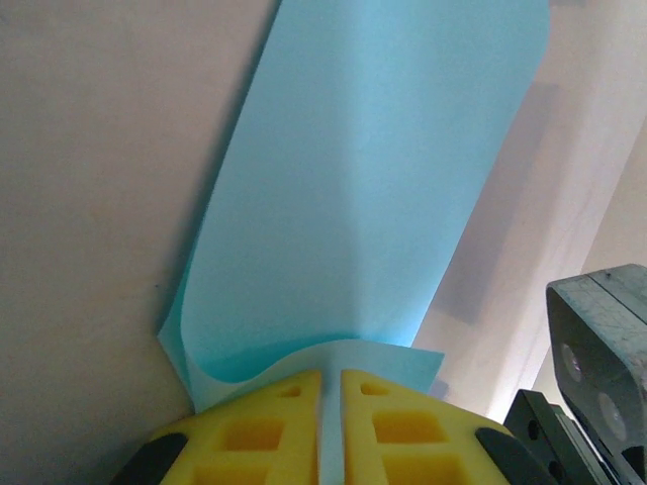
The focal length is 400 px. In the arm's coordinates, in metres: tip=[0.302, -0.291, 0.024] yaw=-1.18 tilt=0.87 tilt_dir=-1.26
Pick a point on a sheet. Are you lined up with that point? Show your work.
Sheet: at (373, 172)
Going straight down, the gripper lands at: (330, 389)
Gap right in the picture ≈ 0.021 m
Gap up in the picture ≈ 0.046 m
Picture right, in the arm's axes = (cos(yaw), sin(yaw)) = (cos(-1.18), sin(-1.18)) = (0.381, -0.925)
Picture up, in the arm's axes = (-sin(yaw), cos(yaw)) = (0.925, 0.381)
Move = gap right × picture right + gap up × picture up = 0.021 × (0.381, -0.925) + 0.046 × (0.925, 0.381) = (0.051, -0.002) m
Goal = tip + move = (0.302, -0.291) + (0.051, -0.002) = (0.353, -0.293) m
Distance to move = √(0.051² + (-0.002)²) = 0.051 m
Lined up (within 0.02 m)? 0.051 ≥ 0.02, so no
